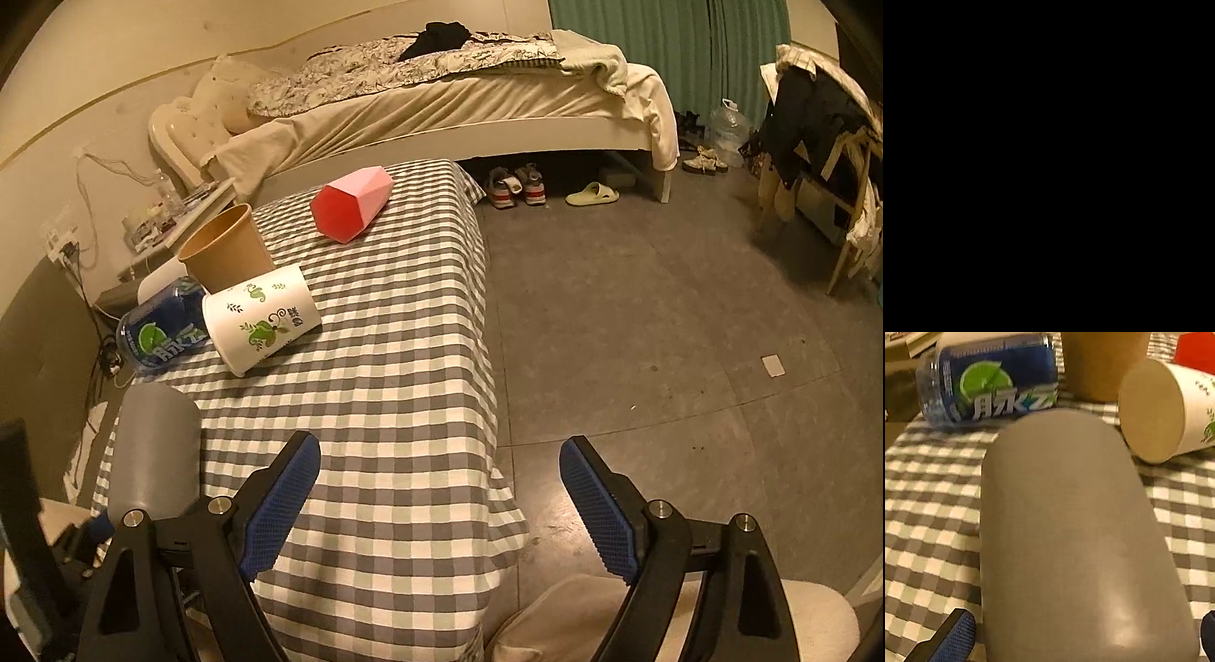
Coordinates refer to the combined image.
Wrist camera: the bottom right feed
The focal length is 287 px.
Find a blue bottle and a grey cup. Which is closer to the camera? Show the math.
Blue bottle: pixel (990, 376), depth ≈ 17.6 cm
Grey cup: pixel (1075, 558), depth ≈ 8.1 cm
Depths: 8.1 < 17.6
Closer to the camera: grey cup
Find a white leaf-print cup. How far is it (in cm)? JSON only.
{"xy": [1185, 416], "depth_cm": 14.2}
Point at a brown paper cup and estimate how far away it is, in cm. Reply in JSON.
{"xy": [1104, 346], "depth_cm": 18.9}
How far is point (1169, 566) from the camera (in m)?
0.094
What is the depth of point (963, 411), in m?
0.190
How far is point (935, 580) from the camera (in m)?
0.134
